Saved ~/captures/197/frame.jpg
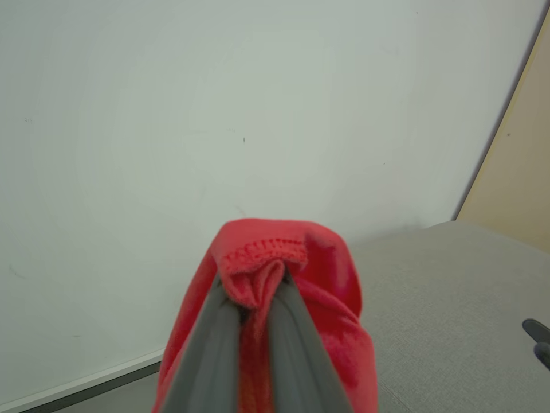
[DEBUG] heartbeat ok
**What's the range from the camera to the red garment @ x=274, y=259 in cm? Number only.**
8.6

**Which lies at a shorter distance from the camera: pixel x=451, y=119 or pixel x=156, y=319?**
pixel x=156, y=319

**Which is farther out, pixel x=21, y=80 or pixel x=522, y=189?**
pixel x=522, y=189

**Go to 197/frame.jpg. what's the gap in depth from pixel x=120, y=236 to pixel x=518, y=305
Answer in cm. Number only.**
15.5

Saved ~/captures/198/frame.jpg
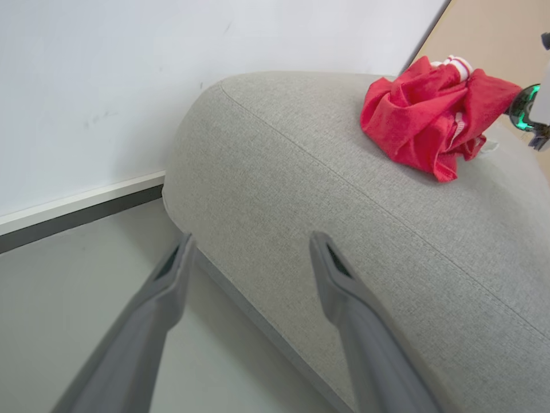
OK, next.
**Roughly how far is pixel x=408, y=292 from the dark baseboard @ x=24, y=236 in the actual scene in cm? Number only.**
55.4

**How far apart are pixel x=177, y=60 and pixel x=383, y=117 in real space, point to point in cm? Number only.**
33.8

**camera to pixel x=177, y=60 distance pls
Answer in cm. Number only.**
45.1

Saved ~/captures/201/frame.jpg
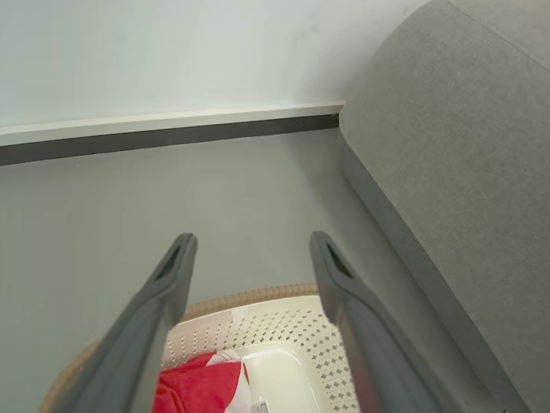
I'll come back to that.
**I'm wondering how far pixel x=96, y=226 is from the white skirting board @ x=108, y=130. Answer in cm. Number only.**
16.6

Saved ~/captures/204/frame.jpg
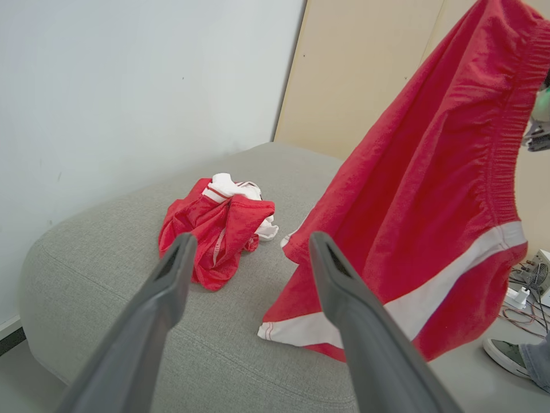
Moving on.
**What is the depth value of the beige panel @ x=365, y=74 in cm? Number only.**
132.4

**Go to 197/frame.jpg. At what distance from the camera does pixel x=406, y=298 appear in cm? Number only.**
58.9

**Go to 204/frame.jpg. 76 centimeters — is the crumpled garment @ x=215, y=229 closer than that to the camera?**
Yes

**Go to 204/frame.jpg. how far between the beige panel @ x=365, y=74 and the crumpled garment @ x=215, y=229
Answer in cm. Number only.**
123.1

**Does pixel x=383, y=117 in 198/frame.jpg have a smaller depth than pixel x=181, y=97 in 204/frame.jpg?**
Yes

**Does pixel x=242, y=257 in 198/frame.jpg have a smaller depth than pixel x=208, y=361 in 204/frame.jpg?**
No

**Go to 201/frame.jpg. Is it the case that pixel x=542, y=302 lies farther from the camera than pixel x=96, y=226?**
No

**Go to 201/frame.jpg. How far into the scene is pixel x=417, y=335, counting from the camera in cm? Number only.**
44.0

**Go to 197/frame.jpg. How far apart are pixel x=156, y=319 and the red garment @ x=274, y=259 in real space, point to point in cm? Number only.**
65.2

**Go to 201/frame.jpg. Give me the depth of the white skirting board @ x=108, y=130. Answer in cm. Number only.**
44.7

